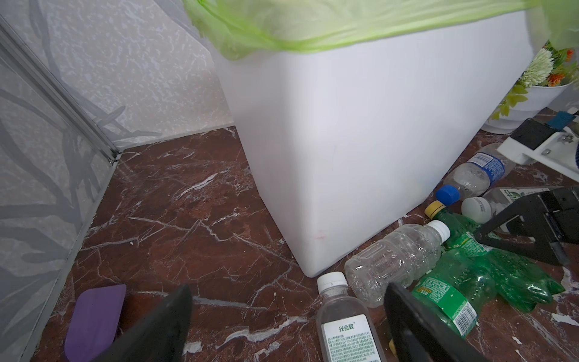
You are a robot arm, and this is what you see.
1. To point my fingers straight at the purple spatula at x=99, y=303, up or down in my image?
Down.
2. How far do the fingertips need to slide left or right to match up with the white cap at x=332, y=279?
Right: 62 millimeters.
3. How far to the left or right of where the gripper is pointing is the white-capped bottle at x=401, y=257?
Right: 148 millimeters.
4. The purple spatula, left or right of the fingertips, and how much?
Left: 273 millimeters.
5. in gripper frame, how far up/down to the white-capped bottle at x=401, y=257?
Down: 112 millimeters.
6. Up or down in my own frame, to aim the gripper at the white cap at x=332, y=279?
Down.
